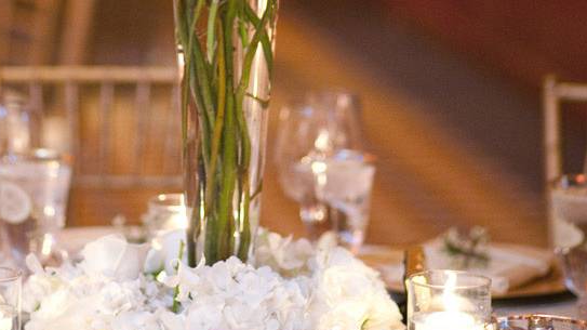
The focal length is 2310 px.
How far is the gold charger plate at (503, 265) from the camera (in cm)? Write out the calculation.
Edge pixels: (364, 263), (555, 263)
Physical size ≈ 25.7 cm
Size in pixels = 555 - 364 = 191 px
Depth = focal length * physical size / size in pixels = 2310 * 25.7 / 191 = 310.8 cm
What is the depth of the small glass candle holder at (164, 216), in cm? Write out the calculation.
Edge pixels: (162, 193), (162, 234)
Physical size ≈ 5.3 cm
Size in pixels = 234 - 193 = 41 px
Depth = focal length * physical size / size in pixels = 2310 * 5.3 / 41 = 298.6 cm
